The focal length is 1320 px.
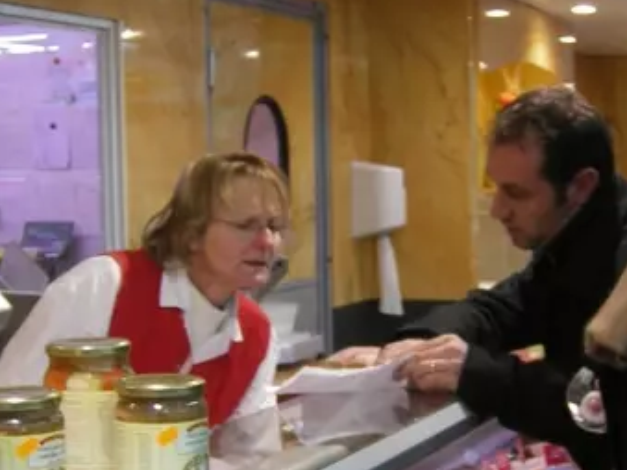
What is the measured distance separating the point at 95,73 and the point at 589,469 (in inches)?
169

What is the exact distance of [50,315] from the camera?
2.74 metres

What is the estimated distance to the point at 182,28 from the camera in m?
6.63

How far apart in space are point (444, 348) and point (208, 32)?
4585mm

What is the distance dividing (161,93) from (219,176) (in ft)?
12.4

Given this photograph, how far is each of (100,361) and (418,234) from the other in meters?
7.30

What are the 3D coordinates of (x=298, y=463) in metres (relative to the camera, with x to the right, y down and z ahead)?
(-0.02, 0.34, 1.98)

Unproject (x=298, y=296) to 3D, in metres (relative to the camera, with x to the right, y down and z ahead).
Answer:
(-0.09, 0.38, 8.07)

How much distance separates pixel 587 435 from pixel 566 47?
964 cm

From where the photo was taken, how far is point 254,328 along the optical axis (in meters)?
3.01

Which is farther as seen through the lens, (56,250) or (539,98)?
(56,250)

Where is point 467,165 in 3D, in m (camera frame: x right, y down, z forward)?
(1.00, -0.45, 8.62)

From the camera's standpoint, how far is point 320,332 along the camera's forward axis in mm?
8298

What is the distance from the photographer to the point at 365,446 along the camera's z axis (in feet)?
7.04

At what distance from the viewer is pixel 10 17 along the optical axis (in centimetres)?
557

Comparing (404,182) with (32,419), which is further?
(404,182)

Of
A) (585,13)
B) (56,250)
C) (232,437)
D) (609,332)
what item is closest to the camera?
(609,332)

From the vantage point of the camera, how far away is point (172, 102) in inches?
258

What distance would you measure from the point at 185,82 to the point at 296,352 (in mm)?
1937

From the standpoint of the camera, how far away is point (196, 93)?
6745 mm

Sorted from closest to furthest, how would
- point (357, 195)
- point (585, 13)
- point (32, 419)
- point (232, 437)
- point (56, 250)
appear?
point (32, 419)
point (232, 437)
point (56, 250)
point (357, 195)
point (585, 13)

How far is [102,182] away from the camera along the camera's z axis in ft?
20.2

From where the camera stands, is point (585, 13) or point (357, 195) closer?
point (357, 195)
